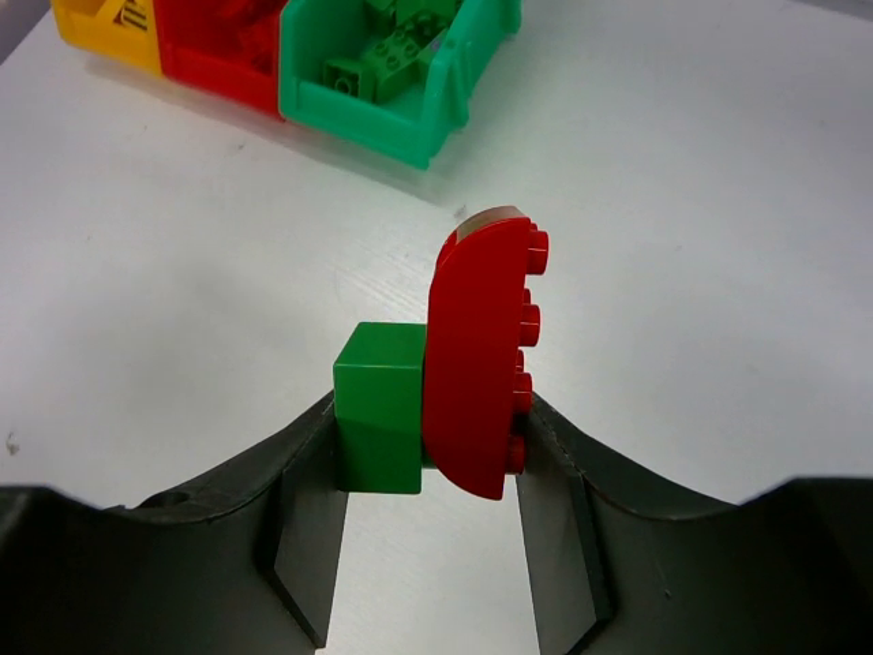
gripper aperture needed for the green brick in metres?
0.020 m
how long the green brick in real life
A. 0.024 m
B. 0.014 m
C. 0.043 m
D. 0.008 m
C. 0.043 m
